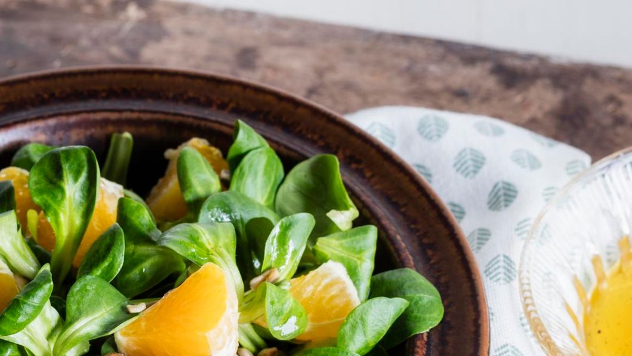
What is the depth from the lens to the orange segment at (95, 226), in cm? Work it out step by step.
Edge pixels: (103, 178), (45, 248)
Physical size parallel to the image plane ~ 2.9 cm
Size in pixels = sqrt((103 - 45)**2 + (248 - 178)**2) = 91 px
Focal length ~ 2090 px
Depth = focal length * physical size / size in pixels = 2090 * 2.9 / 91 = 66.6 cm
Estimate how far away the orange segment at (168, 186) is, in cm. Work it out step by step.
Edge pixels: (149, 207), (219, 149)
Physical size parallel to the image plane ~ 3.1 cm
Size in pixels = sqrt((219 - 149)**2 + (207 - 149)**2) = 91 px
Depth = focal length * physical size / size in pixels = 2090 * 3.1 / 91 = 71.2 cm
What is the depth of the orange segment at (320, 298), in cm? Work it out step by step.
Edge pixels: (324, 263), (324, 343)
Physical size parallel to the image plane ~ 2.5 cm
Size in pixels = 343 - 263 = 80 px
Depth = focal length * physical size / size in pixels = 2090 * 2.5 / 80 = 65.3 cm
